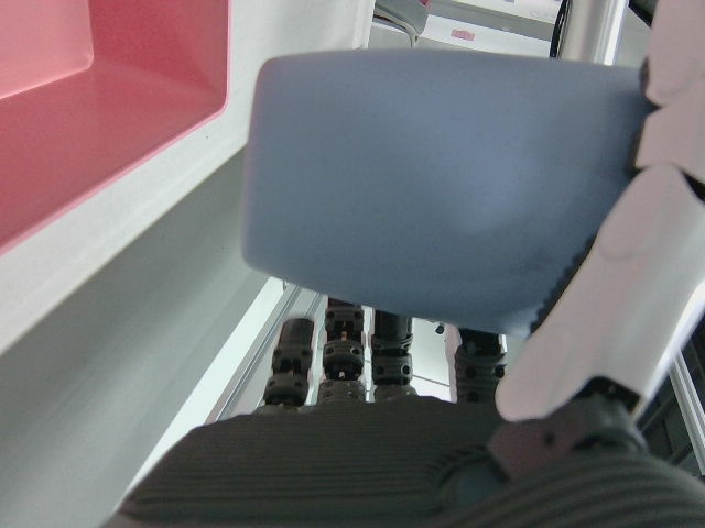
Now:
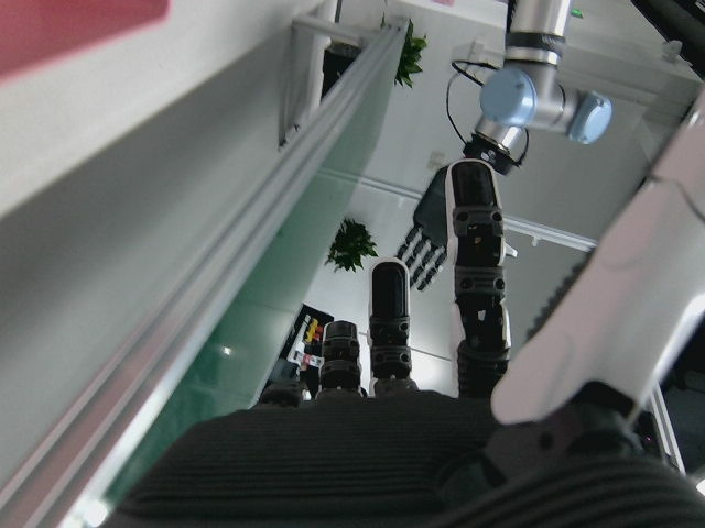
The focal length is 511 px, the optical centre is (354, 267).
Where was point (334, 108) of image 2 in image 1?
hidden
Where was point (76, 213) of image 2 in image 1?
[125, 291]
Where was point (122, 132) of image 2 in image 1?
[170, 206]
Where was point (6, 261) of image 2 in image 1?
[58, 349]
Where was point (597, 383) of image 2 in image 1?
on the gripper
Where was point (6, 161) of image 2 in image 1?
[61, 252]
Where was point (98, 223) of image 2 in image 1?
[145, 297]
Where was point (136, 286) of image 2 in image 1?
[178, 352]
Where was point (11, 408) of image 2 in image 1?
[59, 493]
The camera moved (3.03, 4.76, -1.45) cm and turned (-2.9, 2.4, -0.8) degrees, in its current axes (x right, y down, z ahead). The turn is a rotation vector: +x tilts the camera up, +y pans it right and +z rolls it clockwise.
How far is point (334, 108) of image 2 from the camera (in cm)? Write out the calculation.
In image 1: hidden, so can't triangulate
Depth ~ 69.3 cm
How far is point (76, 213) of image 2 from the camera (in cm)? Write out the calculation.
In image 1: (125, 291)
Lens distortion: small
Corrected for the turn = (125, 291) rotated by (2.9, -2.4, 0.8) degrees = (99, 262)
Disparity in y = 262 - 213 = 49 px
Pixels from centre = 262 - 267 = -5 px
Depth = (focal length * move down - pixels from centre * move ahead) / disparity = (511 * 4.76 - (-5) * (-1.45)) / 49 = (2432.36 - 7.25) / 49 = 2425.11 / 49 = 49.5 cm
